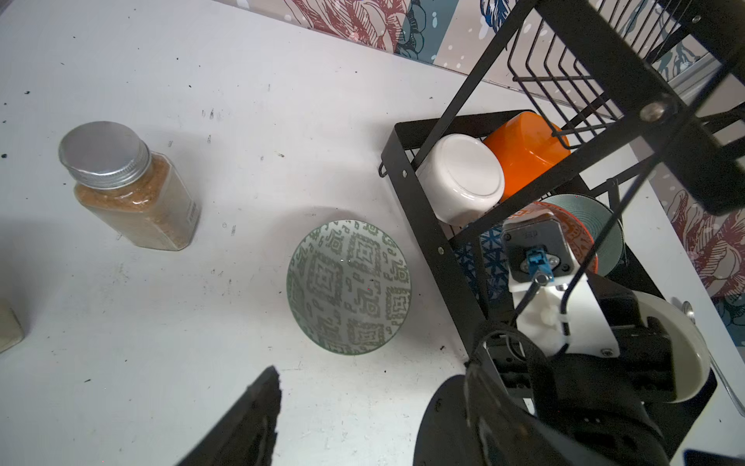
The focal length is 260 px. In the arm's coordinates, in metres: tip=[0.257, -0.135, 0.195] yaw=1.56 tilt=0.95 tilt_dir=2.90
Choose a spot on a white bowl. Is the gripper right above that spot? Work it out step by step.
White bowl: pixel (461, 175)
Spot straight below the gripper: (309, 370)
Error right in the picture ≈ 0.151 m
Error up in the picture ≈ 0.192 m
Picture right, in the arm's axes = (cos(yaw), sin(yaw)) = (cos(1.56), sin(1.56)) = (0.011, 1.000)
Picture up, in the arm's axes = (-sin(yaw), cos(yaw)) = (-1.000, 0.011)
Move = error right × picture right + error up × picture up = 0.151 × (0.011, 1.000) + 0.192 × (-1.000, 0.011) = (-0.190, 0.153) m
Target = tip + move = (0.257, -0.135) + (-0.190, 0.153) = (0.067, 0.018) m
Length of the move = √((-0.190)² + 0.153²) = 0.244 m
Lined up (within 0.02 m)? 0.244 ≥ 0.02, so no
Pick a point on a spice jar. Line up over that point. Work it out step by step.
Spice jar: pixel (130, 188)
Spot straight below the gripper: (309, 370)
Error right in the picture ≈ -0.143 m
Error up in the picture ≈ 0.107 m
Picture right, in the arm's axes = (cos(yaw), sin(yaw)) = (cos(1.56), sin(1.56)) = (0.011, 1.000)
Picture up, in the arm's axes = (-sin(yaw), cos(yaw)) = (-1.000, 0.011)
Move = error right × picture right + error up × picture up = -0.143 × (0.011, 1.000) + 0.107 × (-1.000, 0.011) = (-0.109, -0.142) m
Target = tip + move = (0.257, -0.135) + (-0.109, -0.142) = (0.148, -0.277) m
Length of the move = √((-0.109)² + (-0.142)²) = 0.179 m
Lined up before moving (within 0.02 m)? 0.179 ≥ 0.02, so no
